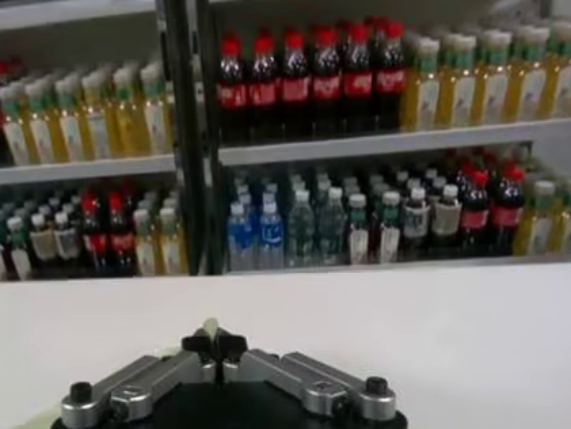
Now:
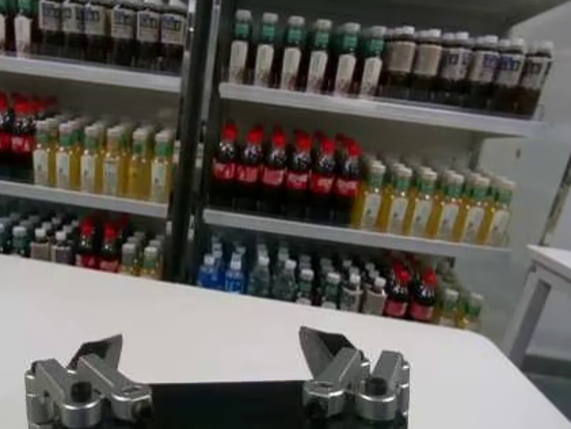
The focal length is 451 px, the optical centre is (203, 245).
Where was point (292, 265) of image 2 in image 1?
[337, 193]
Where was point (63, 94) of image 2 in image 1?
[27, 51]
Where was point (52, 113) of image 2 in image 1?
[17, 76]
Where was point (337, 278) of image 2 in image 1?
[395, 198]
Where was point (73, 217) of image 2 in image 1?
[73, 193]
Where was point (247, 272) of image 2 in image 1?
[285, 213]
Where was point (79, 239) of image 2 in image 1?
[83, 217]
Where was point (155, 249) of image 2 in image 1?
[171, 209]
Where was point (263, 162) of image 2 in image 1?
[280, 74]
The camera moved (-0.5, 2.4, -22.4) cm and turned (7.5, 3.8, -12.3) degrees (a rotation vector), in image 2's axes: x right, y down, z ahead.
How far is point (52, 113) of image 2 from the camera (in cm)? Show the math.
Match in image 1: (17, 76)
Lens distortion: small
Corrected for the turn = (17, 76) rotated by (-7.5, -3.8, 12.3) degrees = (24, 99)
Disparity in x = 24 - 52 = -28 px
Pixels from centre = 24 - 203 = -179 px
Depth = (focal length · move right - pixels from centre · move ahead) / disparity = (451 · (-0.5) - (-179) · (-22.4)) / (-28) = (-225.5 - 4009.6) / (-28) = -4235.1 / (-28) = 151.3 cm
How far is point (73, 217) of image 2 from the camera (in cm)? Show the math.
Match in image 1: (73, 193)
Lens distortion: small
Corrected for the turn = (73, 193) rotated by (-7.5, -3.8, 12.3) degrees = (50, 221)
Disparity in x = 50 - 73 = -23 px
Pixels from centre = 50 - 203 = -153 px
Depth = (focal length · move right - pixels from centre · move ahead) / disparity = (451 · (-0.5) - (-153) · (-22.4)) / (-23) = (-225.5 - 3427.2) / (-23) = -3652.7 / (-23) = 158.8 cm
